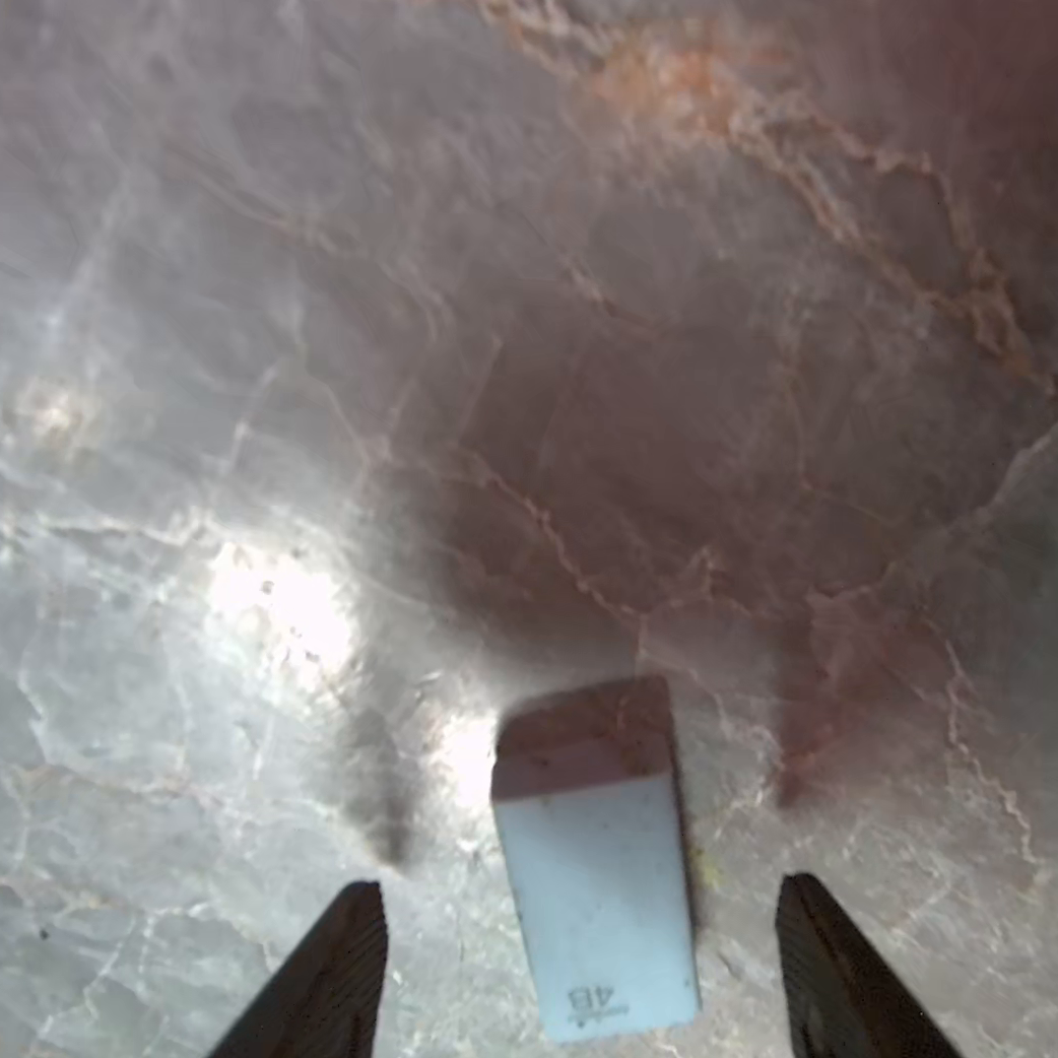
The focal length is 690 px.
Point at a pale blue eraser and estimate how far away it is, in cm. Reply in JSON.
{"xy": [584, 769], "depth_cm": 9.3}
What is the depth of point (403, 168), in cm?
7.4
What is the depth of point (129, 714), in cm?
9.3
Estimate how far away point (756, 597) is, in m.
0.093
